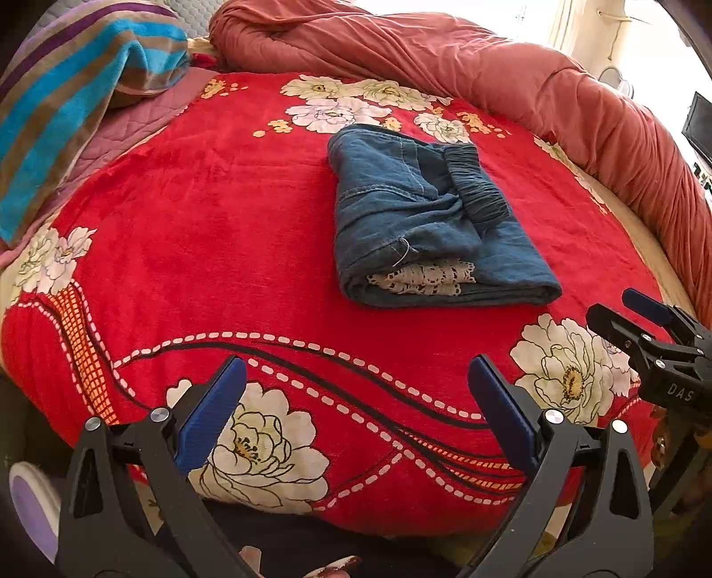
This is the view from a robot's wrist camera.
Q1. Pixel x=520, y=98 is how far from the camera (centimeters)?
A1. 45.3 centimeters.

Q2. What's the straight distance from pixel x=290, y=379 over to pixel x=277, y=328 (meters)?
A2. 0.033 meters.

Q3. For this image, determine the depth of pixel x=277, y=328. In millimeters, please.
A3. 158 millimeters.

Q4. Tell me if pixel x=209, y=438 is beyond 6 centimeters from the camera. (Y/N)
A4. Y.

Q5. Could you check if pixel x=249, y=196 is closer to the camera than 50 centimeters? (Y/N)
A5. Y.

